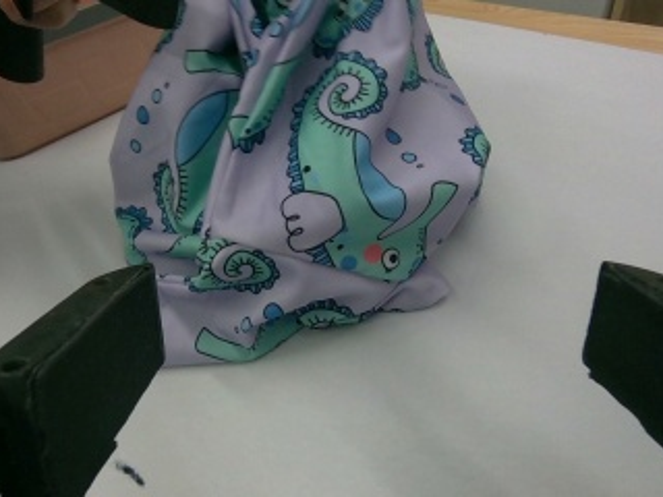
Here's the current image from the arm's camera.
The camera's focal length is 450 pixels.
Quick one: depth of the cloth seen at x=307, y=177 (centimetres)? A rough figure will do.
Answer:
Approximately 17 centimetres
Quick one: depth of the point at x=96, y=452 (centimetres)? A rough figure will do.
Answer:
Approximately 7 centimetres
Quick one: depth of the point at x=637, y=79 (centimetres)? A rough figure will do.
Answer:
Approximately 30 centimetres
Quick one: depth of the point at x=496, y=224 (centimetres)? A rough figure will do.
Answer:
Approximately 23 centimetres
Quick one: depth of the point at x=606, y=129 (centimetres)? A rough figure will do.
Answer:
Approximately 27 centimetres
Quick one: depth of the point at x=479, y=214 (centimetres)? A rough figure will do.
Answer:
Approximately 24 centimetres
